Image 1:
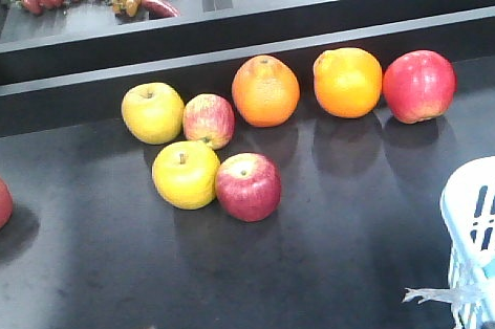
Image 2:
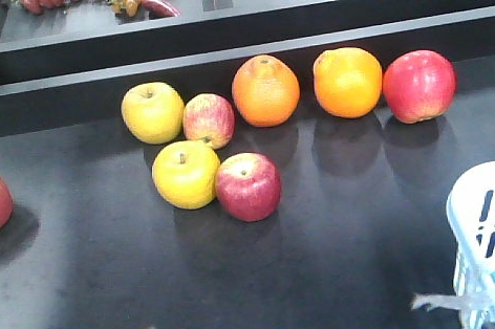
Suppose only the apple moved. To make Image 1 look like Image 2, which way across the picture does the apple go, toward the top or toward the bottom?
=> Toward the top
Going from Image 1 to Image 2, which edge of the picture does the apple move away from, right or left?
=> Left
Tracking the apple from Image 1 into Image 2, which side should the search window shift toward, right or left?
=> Right
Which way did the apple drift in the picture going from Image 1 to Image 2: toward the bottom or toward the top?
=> Toward the top
